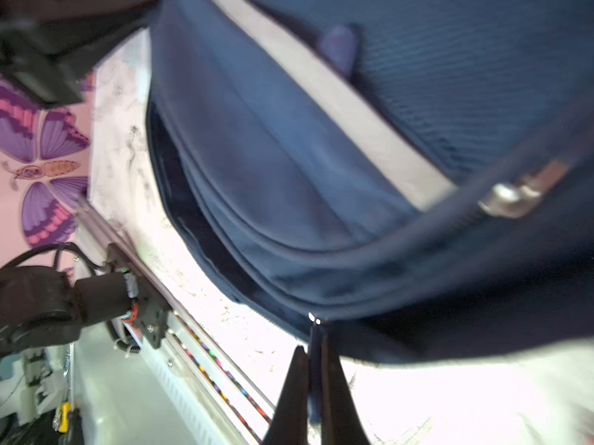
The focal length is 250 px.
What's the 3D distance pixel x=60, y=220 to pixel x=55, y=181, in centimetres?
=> 8.2 centimetres.
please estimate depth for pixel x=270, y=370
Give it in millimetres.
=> 242 millimetres.
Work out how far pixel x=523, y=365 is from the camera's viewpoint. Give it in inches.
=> 4.9 inches.
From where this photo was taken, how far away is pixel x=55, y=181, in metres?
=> 0.554 metres.
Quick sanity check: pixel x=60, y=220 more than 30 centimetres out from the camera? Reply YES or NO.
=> YES.
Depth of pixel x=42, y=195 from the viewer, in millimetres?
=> 547 millimetres.
